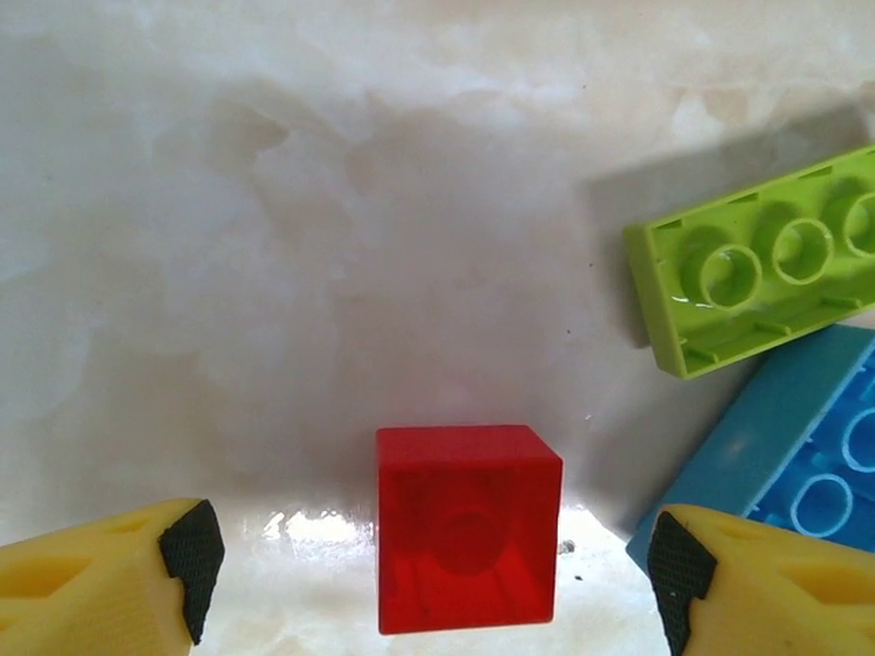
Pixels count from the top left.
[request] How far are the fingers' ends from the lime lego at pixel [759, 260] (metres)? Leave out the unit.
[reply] 0.083
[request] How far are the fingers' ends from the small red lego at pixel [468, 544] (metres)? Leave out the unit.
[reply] 0.008
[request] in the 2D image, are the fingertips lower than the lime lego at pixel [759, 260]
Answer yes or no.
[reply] Yes.
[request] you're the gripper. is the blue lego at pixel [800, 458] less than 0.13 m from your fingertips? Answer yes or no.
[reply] Yes.
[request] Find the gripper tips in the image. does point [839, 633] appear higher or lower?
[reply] Lower.
